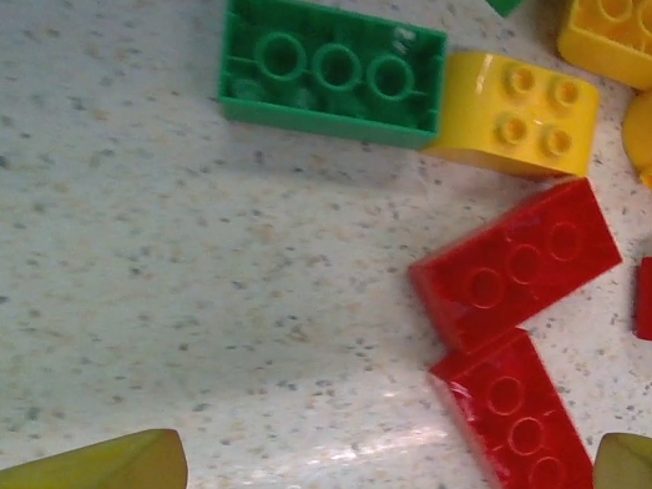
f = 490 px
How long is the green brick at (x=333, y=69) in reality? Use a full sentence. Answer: The span of the green brick at (x=333, y=69) along its longest direction is 6.3cm.
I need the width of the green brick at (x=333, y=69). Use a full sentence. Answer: A grasp on the green brick at (x=333, y=69) requires a jaw opening of about 3.4cm.
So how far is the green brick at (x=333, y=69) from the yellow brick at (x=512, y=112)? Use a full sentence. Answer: Measured point to point, the green brick at (x=333, y=69) and the yellow brick at (x=512, y=112) are 5.8cm apart.
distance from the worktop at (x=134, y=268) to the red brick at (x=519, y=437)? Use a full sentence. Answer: The direct distance between the worktop and the red brick at (x=519, y=437) works out to 13.3cm.
